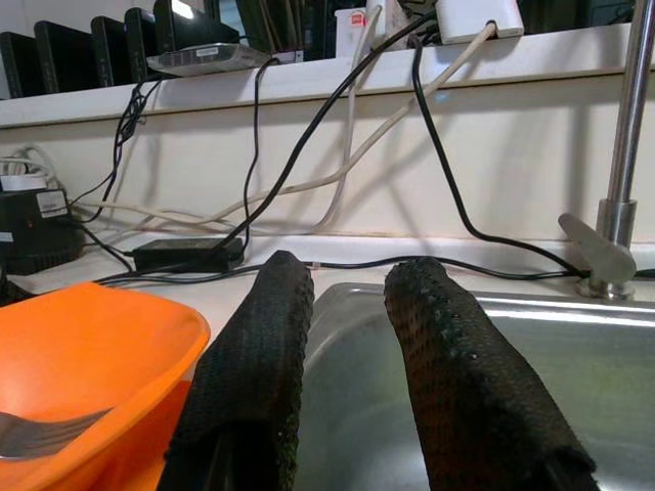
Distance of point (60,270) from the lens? 22.0 in, roughly.
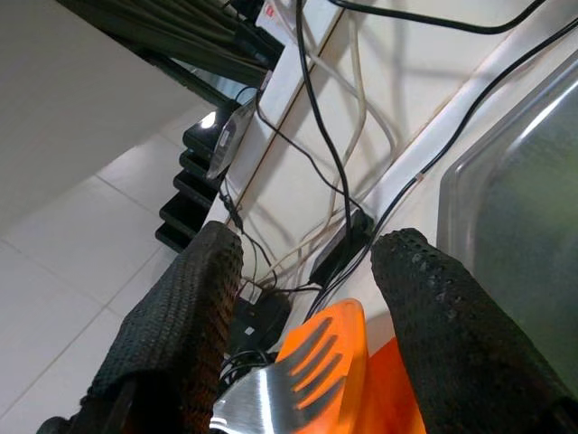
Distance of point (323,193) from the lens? 22.7 in, roughly.
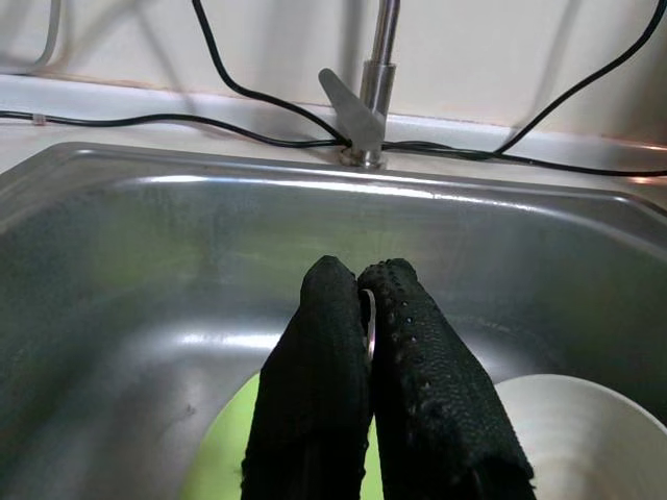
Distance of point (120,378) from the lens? 13.3 in, roughly.
